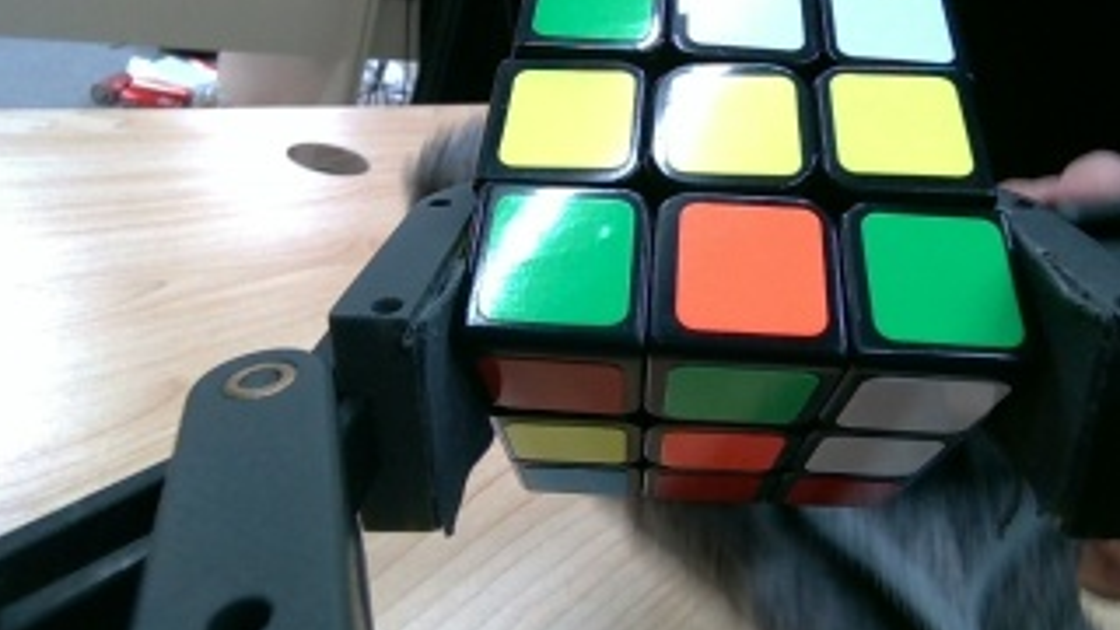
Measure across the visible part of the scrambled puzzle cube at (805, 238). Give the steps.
Actual size ≈ 5.8 cm
Edge pixels: (479, 220), (1010, 250)
Apparent size = √((1010 - 479)² + (250 - 220)²) = 532 px
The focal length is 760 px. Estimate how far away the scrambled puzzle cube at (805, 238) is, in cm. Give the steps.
Depth = focal length × actual size / apparent size = 760 × 5.8 / 532 = 8.3 cm
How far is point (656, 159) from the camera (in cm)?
8.9
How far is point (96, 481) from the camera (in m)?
0.21
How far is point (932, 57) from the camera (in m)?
0.10
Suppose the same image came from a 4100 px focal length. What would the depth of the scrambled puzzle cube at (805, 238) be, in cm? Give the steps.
Depth = focal length × actual size / apparent size = 4100 × 5.8 / 532 = 44.7 cm
